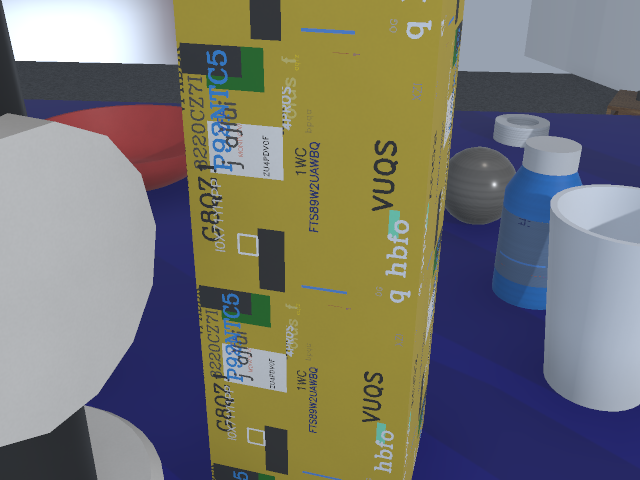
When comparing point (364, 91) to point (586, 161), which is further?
point (586, 161)

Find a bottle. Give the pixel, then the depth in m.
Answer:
(532, 219), 0.377 m

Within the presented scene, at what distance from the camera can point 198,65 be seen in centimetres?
18.9

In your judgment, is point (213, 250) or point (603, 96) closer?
point (213, 250)

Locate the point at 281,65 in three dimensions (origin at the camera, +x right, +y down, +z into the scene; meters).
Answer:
(-0.010, -0.047, 0.182)

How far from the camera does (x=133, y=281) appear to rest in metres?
0.196

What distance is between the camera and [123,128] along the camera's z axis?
2.094 ft

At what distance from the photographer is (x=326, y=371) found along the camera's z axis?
8.76 inches

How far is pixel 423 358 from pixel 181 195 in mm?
340

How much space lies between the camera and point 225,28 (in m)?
0.182

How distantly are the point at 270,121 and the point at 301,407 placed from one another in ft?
0.327

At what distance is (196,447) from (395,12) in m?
0.207

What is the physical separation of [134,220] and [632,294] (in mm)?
206

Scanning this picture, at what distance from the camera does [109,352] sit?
0.193 m

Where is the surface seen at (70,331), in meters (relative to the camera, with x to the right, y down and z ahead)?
(-0.065, 0.024, 0.177)

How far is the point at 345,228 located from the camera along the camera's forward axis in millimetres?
198

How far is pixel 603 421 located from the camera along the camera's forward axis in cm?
31.3

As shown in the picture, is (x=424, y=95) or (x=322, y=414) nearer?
(x=424, y=95)
